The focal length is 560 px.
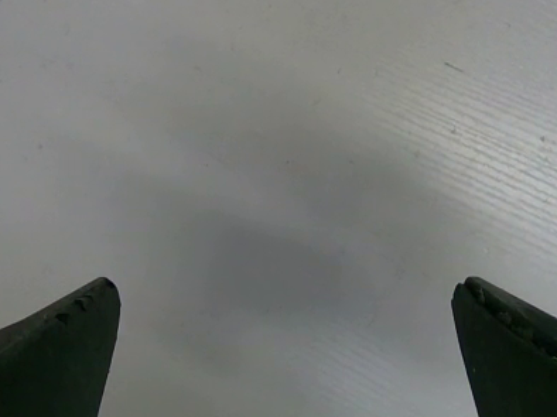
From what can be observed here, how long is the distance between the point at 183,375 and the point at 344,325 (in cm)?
9.2

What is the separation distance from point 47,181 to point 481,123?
0.752ft

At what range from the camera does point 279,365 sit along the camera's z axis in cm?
28.6

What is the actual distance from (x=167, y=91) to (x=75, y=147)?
0.061m

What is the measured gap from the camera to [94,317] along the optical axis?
0.425ft

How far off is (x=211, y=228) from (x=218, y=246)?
0.010 metres

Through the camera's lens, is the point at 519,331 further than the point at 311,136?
No

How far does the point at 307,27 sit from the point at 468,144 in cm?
9.5

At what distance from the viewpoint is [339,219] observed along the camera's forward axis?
27.2 centimetres

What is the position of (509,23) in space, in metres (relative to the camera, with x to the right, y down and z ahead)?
(0.105, -0.084, 0.246)

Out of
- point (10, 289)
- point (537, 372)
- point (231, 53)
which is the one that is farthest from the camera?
point (10, 289)

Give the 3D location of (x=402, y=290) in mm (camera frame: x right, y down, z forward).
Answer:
(60, 40, 268)

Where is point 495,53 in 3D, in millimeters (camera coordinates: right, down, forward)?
(99, -71, 249)

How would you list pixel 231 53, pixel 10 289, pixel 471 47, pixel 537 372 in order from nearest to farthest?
pixel 537 372 → pixel 471 47 → pixel 231 53 → pixel 10 289

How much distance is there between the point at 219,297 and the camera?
0.291m

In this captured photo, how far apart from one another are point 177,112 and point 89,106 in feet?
0.166

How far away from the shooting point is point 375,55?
26.2 cm

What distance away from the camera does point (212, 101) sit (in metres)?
0.283

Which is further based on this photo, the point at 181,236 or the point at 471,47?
the point at 181,236

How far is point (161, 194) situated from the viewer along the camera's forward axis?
293 mm

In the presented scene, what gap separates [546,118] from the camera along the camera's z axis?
24.6cm

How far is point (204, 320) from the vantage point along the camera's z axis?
11.57 inches

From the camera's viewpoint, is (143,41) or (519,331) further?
(143,41)
